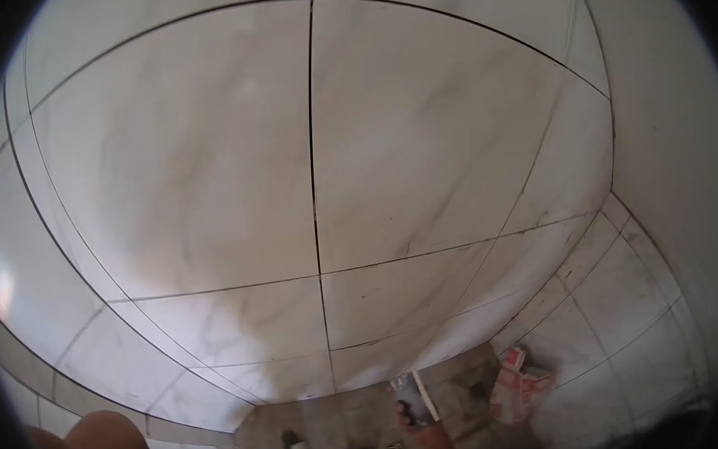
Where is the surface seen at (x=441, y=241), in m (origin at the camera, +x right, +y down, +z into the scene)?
(0.158, 0.033, 0.473)

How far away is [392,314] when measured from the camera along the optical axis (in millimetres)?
638

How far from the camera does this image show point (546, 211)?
53.6 cm

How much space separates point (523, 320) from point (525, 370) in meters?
0.32

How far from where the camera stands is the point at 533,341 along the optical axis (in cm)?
94.9

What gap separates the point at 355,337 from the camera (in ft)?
2.22

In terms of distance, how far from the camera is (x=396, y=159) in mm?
316

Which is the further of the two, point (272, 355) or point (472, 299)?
point (472, 299)

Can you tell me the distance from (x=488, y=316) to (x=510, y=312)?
0.26 metres

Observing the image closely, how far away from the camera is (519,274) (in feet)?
2.57

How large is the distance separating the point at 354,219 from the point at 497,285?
0.66m

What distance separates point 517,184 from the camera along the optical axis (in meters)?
0.41

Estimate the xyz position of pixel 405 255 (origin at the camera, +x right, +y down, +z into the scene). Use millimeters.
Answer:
(86, 57, 464)

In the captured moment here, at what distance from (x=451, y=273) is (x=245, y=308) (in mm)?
461

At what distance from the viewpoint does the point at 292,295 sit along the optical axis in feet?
1.49

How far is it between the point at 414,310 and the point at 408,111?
21.40 inches

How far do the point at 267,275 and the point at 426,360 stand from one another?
107.1 centimetres

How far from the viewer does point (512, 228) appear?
0.52m

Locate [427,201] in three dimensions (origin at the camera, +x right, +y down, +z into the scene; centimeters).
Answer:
(10.6, -3.5, 38.3)
